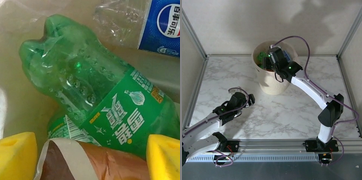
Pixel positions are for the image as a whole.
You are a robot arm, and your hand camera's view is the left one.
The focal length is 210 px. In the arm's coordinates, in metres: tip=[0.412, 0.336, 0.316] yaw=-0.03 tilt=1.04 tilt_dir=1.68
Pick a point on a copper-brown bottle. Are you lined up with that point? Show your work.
Copper-brown bottle: at (91, 172)
Where the gripper would land if it went straight down: (95, 148)
Offset right in the picture ~ -0.001 m
Offset up in the picture ~ -0.011 m
Picture right, in the arm's axes = (cos(yaw), sin(yaw)) = (cos(-0.03), sin(-0.03)) = (1.000, -0.030)
Picture up, in the arm's axes = (-sin(yaw), cos(yaw)) = (0.030, 1.000)
Move = offset right * picture right + offset up * picture up = -0.001 * (1.000, -0.030) + (-0.011) * (0.030, 1.000) = (-0.001, -0.011) m
Goal = tip + move = (0.412, 0.336) + (-0.001, -0.011) = (0.411, 0.325) m
Length of the move = sqrt((-0.001)**2 + (-0.011)**2) = 0.011 m
Lined up (within 0.02 m)? 0.011 < 0.02, so yes
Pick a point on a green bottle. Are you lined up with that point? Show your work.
Green bottle: at (102, 93)
Where the gripper would land if it went straight down: (95, 148)
Offset right in the picture ~ 0.000 m
Offset up in the picture ~ 0.037 m
Picture right, in the arm's axes = (cos(yaw), sin(yaw)) = (cos(-0.03), sin(-0.03)) = (1.000, -0.030)
Picture up, in the arm's axes = (-sin(yaw), cos(yaw)) = (0.030, 1.000)
Move = offset right * picture right + offset up * picture up = 0.000 * (1.000, -0.030) + 0.037 * (0.030, 1.000) = (0.001, 0.037) m
Goal = tip + move = (0.412, 0.336) + (0.001, 0.037) = (0.413, 0.373) m
Length of the move = sqrt(0.001**2 + 0.037**2) = 0.037 m
Lined up (within 0.02 m)? 0.037 >= 0.02, so no
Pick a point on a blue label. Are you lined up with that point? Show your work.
Blue label: at (156, 20)
Where the gripper would land if it went straight down: (95, 148)
Offset right in the picture ~ 0.044 m
Offset up in the picture ~ 0.104 m
Picture right, in the arm's axes = (cos(yaw), sin(yaw)) = (cos(-0.03), sin(-0.03)) = (1.000, -0.030)
Picture up, in the arm's axes = (-sin(yaw), cos(yaw)) = (0.030, 1.000)
Move = offset right * picture right + offset up * picture up = 0.044 * (1.000, -0.030) + 0.104 * (0.030, 1.000) = (0.047, 0.103) m
Goal = tip + move = (0.412, 0.336) + (0.047, 0.103) = (0.459, 0.439) m
Length of the move = sqrt(0.047**2 + 0.103**2) = 0.113 m
Lined up (within 0.02 m)? 0.113 >= 0.02, so no
